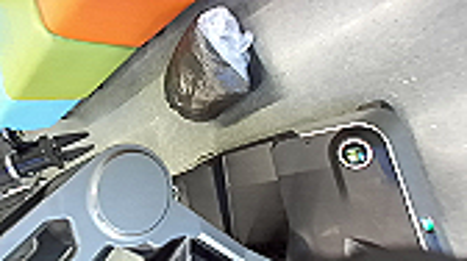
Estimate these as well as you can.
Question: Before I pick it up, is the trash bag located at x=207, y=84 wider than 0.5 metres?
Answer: No.

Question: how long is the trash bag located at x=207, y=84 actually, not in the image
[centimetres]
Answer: 35.7 centimetres.

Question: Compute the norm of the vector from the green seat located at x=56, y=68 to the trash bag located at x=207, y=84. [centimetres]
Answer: 67.9 centimetres.

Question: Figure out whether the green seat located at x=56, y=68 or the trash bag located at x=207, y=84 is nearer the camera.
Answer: The trash bag.

